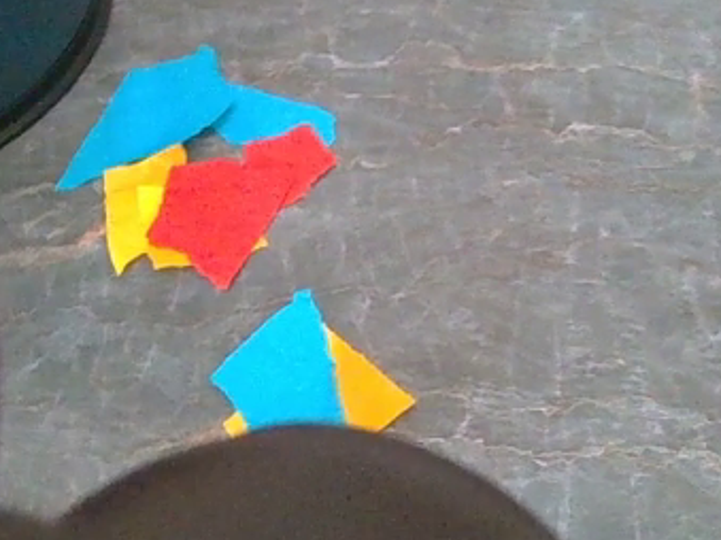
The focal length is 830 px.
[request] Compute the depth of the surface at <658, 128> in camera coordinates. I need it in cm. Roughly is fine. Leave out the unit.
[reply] 37
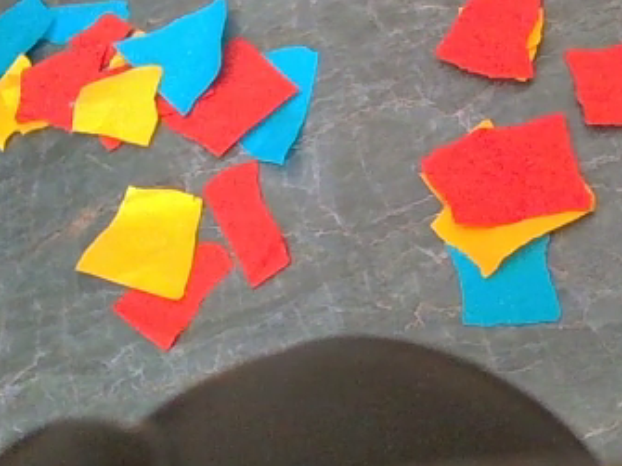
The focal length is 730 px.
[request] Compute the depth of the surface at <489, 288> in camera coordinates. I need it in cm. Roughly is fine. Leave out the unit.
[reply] 30
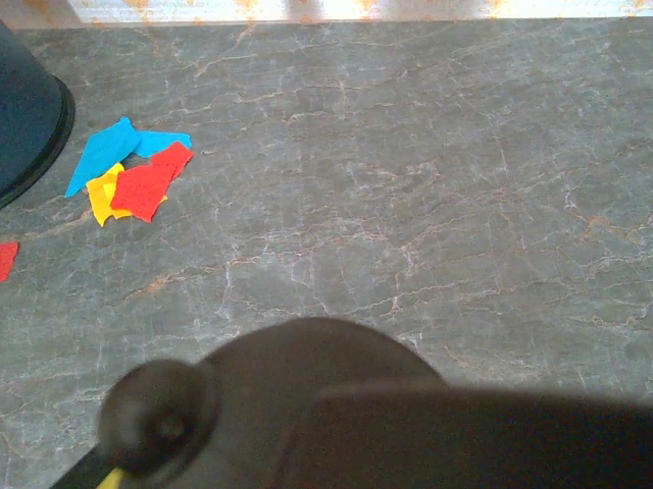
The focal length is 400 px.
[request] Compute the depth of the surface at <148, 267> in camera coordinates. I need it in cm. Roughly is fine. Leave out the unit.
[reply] 34
